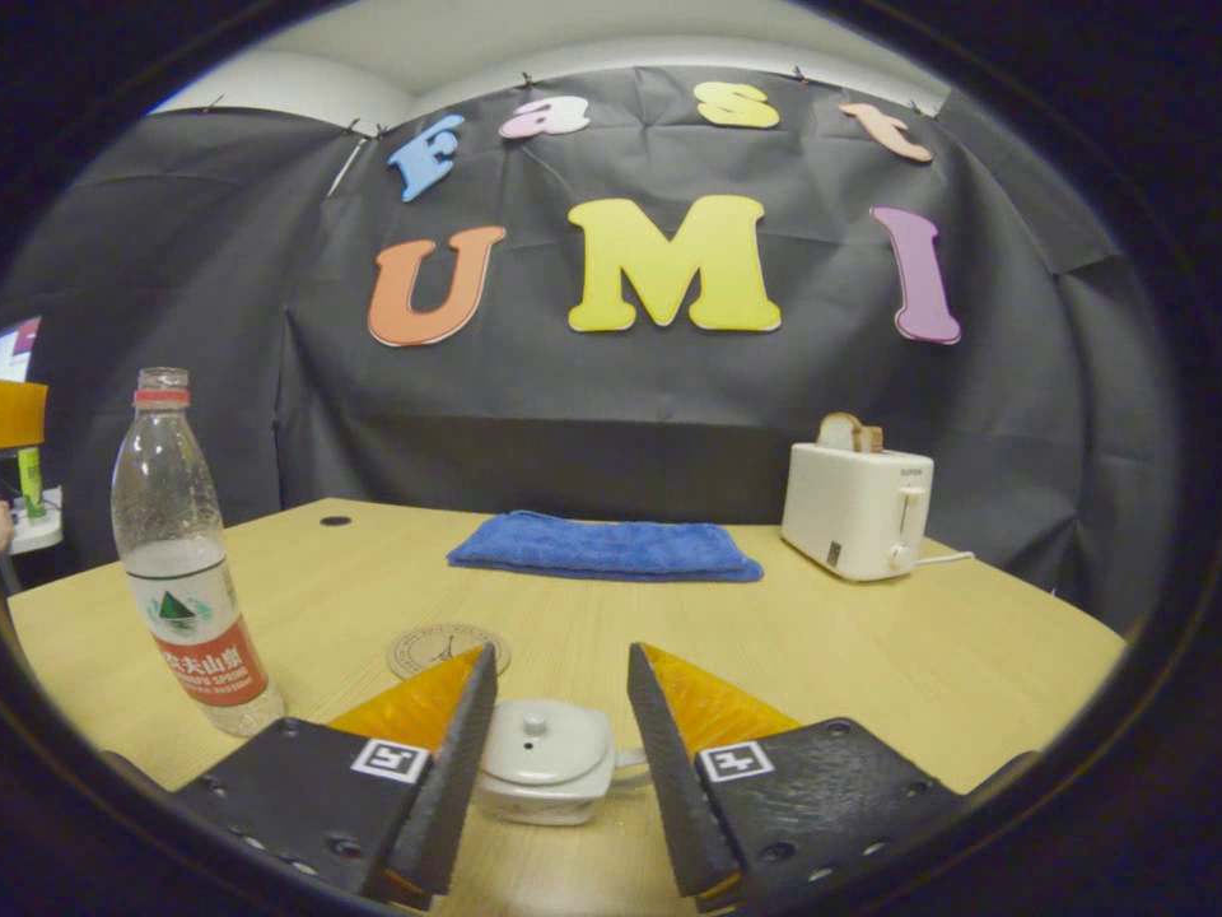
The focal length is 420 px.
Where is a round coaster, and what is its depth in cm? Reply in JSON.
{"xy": [437, 641], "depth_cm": 30.5}
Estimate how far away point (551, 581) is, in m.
0.445
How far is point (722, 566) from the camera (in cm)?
44.4
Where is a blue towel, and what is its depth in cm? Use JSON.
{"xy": [527, 543], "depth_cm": 49.5}
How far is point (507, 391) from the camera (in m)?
0.733
